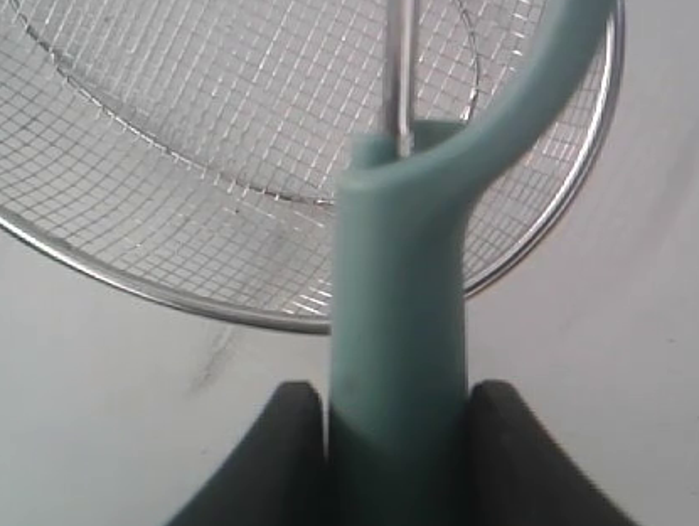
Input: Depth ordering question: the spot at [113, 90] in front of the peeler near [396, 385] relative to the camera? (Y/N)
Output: N.
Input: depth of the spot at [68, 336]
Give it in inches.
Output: 14.2 inches, roughly.
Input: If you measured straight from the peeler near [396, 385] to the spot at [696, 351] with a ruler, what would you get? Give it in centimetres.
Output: Estimated: 24.3 centimetres.
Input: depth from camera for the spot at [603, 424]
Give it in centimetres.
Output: That's 32.1 centimetres.
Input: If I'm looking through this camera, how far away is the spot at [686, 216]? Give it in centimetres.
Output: 31.1 centimetres or so.
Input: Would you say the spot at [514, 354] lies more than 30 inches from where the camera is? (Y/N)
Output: N.
